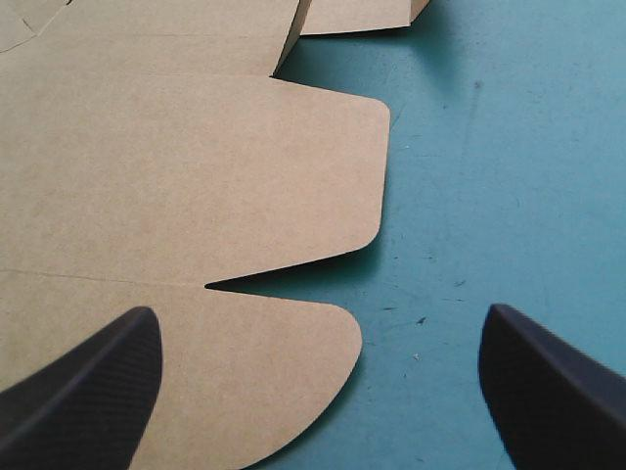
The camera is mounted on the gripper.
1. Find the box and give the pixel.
(175, 166)
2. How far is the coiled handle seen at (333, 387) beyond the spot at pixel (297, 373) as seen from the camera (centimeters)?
not visible
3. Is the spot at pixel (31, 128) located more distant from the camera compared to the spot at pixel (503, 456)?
yes
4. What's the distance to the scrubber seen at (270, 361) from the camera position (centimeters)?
not found
